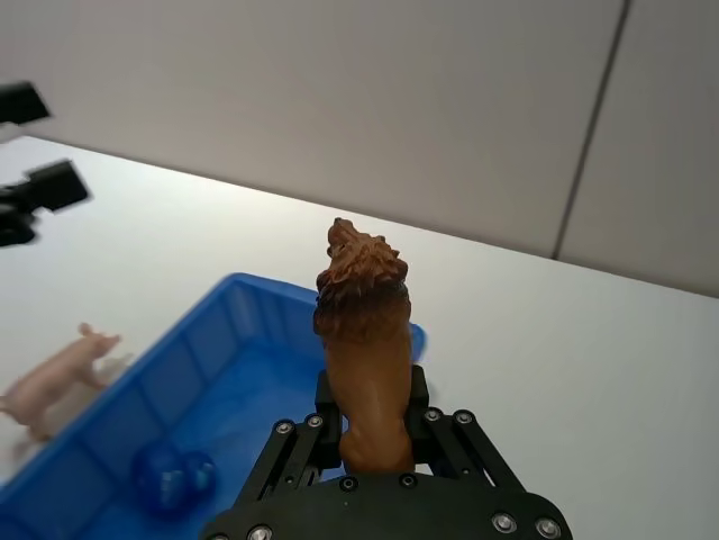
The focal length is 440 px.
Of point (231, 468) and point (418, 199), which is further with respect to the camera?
point (418, 199)

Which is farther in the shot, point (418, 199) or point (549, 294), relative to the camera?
point (418, 199)

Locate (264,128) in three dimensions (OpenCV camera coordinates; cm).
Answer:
(-12.1, -18.5, 57.8)

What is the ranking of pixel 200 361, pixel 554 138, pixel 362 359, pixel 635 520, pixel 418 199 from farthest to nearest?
pixel 418 199 > pixel 554 138 > pixel 200 361 > pixel 635 520 > pixel 362 359

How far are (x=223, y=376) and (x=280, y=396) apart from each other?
56mm

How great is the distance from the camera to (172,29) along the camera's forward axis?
0.550 metres

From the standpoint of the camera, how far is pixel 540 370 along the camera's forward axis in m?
0.373

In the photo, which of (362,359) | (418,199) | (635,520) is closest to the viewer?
(362,359)

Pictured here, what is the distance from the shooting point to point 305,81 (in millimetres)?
509

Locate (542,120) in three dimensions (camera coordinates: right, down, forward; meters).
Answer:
(0.174, -0.141, 0.414)

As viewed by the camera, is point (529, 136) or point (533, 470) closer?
point (533, 470)

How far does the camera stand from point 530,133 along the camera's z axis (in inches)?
16.78

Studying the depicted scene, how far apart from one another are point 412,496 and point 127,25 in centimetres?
68.0

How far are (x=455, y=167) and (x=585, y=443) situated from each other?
297 mm

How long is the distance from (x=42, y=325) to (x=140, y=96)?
37.0 cm

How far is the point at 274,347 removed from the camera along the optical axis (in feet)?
1.315

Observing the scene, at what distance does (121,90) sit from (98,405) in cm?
54.6

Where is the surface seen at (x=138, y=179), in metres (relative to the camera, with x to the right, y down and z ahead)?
(-0.332, -0.138, 0.668)

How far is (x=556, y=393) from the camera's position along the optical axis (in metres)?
0.356

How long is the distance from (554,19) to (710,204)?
0.213 meters

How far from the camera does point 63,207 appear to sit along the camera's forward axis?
0.194m

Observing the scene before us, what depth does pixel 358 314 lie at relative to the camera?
0.142 meters

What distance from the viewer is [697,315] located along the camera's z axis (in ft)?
1.345
